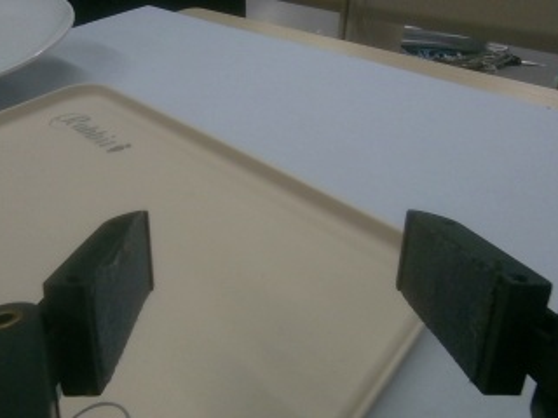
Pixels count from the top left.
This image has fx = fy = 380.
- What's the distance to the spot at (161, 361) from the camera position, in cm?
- I'd estimate 17.5 cm.
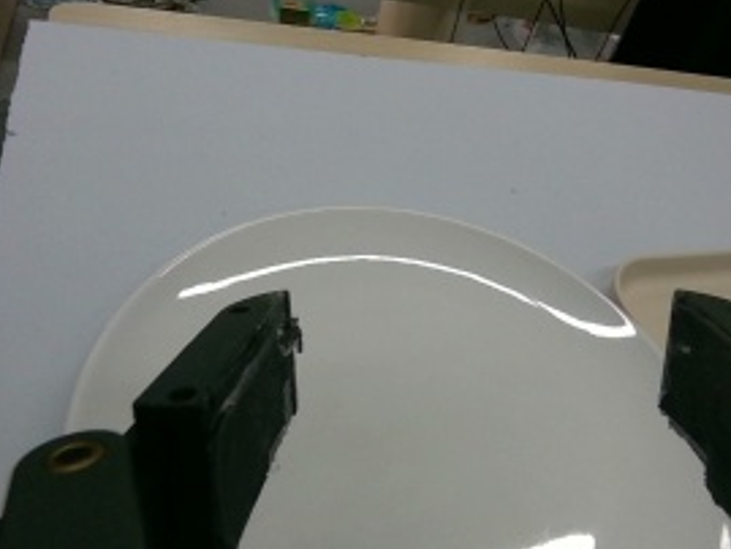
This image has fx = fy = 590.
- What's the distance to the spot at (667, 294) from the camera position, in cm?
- I'd estimate 27.0 cm.
